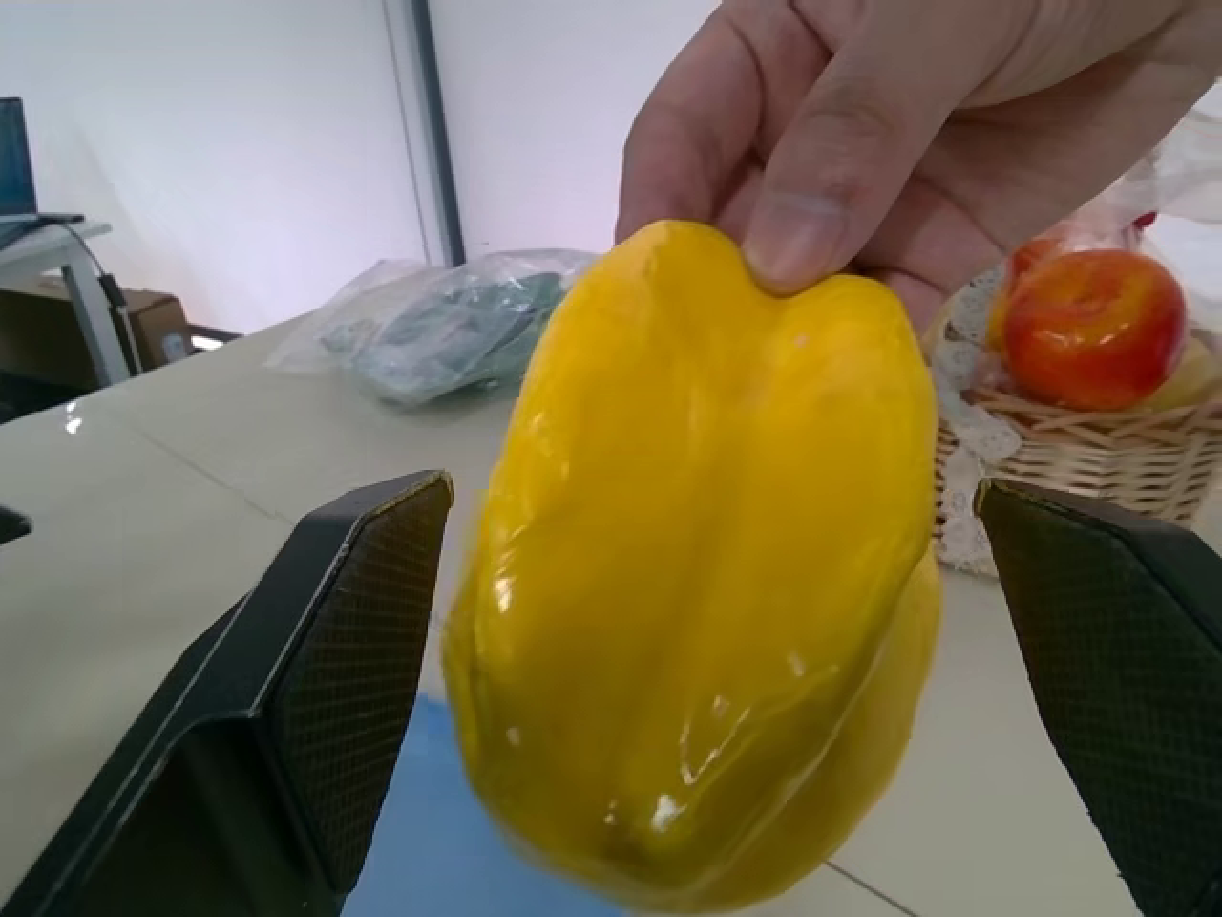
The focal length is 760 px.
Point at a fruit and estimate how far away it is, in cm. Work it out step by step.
Position in the image: (1096, 319)
Opposite edges: (1095, 251), (1095, 409)
Size in the image = 409 - 251 = 158 px
Real size: about 7.2 cm
Distance = focal length * real size / size in the image = 760 * 7.2 / 158 = 34.6 cm
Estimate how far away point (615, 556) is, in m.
0.082
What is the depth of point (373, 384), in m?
0.581
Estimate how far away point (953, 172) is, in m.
0.160
